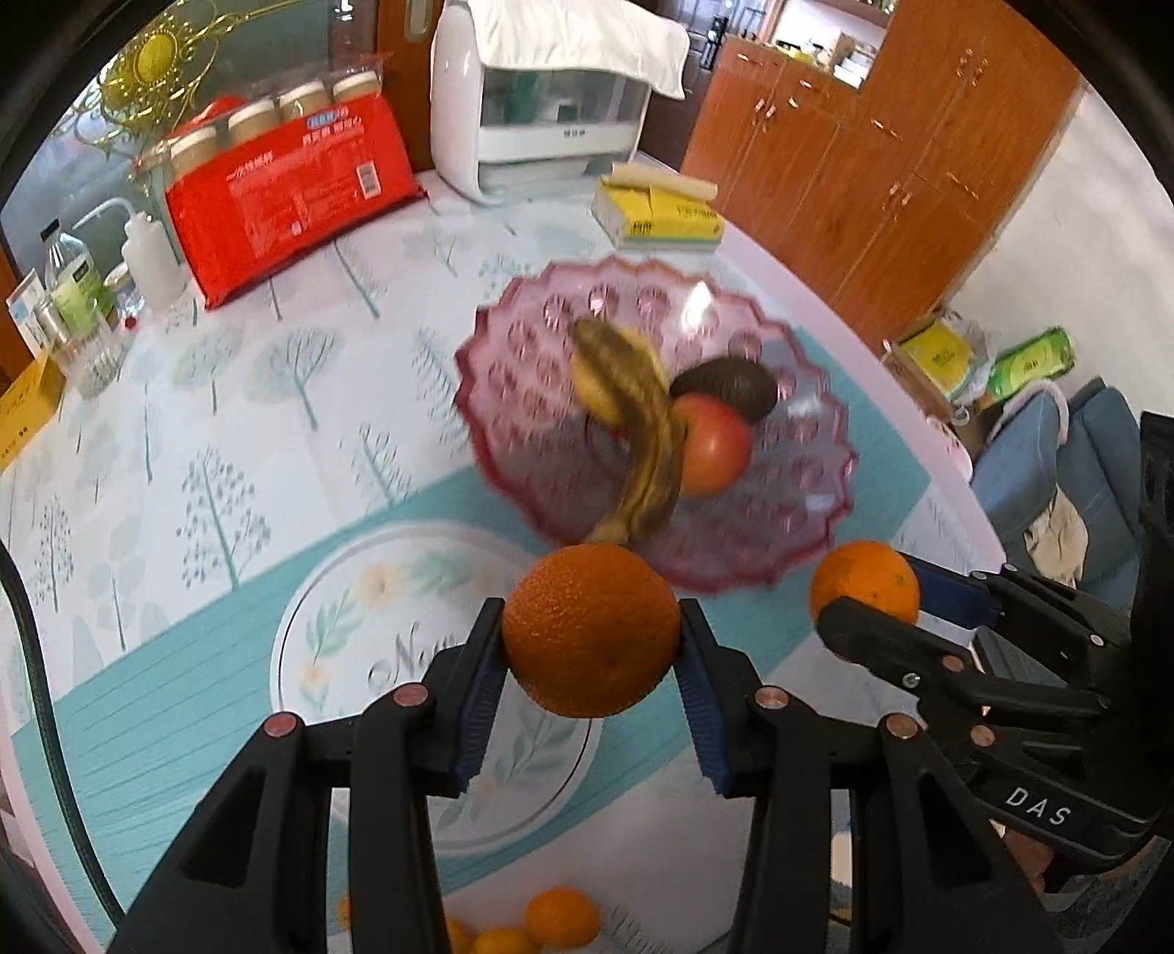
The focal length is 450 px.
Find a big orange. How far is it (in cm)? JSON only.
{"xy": [593, 621], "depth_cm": 9.5}
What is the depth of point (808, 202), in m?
1.393
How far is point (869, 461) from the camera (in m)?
0.372
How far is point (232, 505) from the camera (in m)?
0.251
